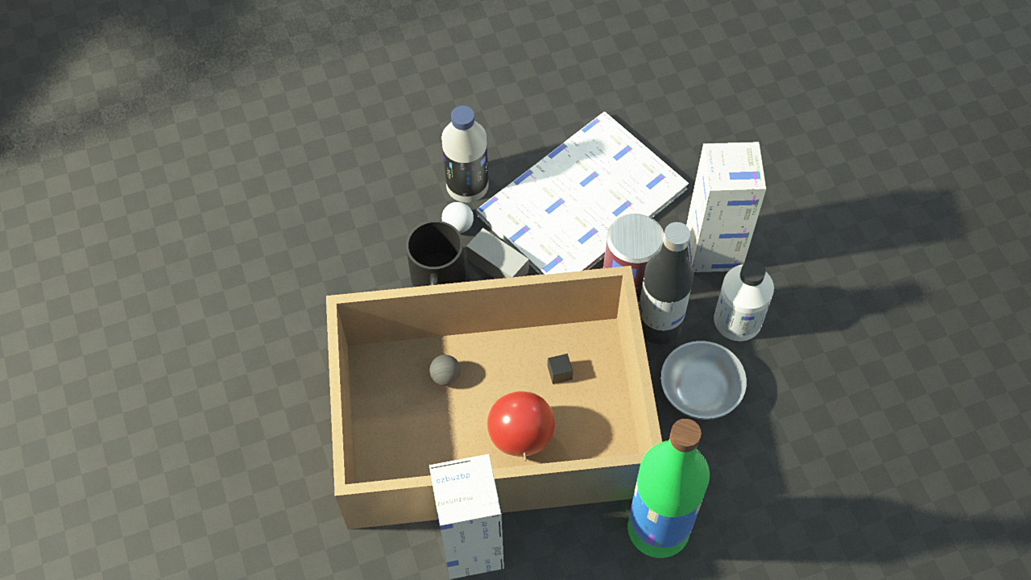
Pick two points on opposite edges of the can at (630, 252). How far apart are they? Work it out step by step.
Physical span ≈ 5.8 cm
Opposite edges: (606, 242), (648, 260)
Apparent span = √((648 − 606)² + (260 − 242)²) = 46 px
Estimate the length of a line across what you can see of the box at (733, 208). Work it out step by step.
Physical span ≈ 8.8 cm
Opposite edges: (692, 200), (758, 213)
Apparent span = √((758 − 692)² + (213 − 200)²) = 67 px
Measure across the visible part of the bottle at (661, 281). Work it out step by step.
Physical span ≈ 5.8 cm
Opposite edges: (643, 278), (691, 287)
Apparent span = √((691 − 643)² + (287 − 278)²) = 49 px
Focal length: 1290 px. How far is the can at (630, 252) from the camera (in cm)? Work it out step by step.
Distance from the camera = focal length × physical span ÷ apparent span = 1290 × 5.8 ÷ 46 = 162.7 cm
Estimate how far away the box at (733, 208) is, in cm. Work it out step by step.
Distance from the camera = focal length × physical span ÷ apparent span = 1290 × 8.8 ÷ 67 = 169.4 cm
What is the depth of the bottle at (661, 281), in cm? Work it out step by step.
Distance from the camera = focal length × physical span ÷ apparent span = 1290 × 5.8 ÷ 49 = 152.7 cm
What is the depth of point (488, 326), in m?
1.683
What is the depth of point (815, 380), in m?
1.662
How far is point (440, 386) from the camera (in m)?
1.658
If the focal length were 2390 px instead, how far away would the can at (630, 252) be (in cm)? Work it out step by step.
Distance from the camera = focal length × physical span ÷ apparent span = 2390 × 5.8 ÷ 46 = 301.3 cm
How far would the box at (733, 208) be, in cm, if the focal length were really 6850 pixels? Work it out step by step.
Distance from the camera = focal length × physical span ÷ apparent span = 6850 × 8.8 ÷ 67 = 899.7 cm
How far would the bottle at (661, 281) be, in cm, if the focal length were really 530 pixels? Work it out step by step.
Distance from the camera = focal length × physical span ÷ apparent span = 530 × 5.8 ÷ 49 = 62.7 cm
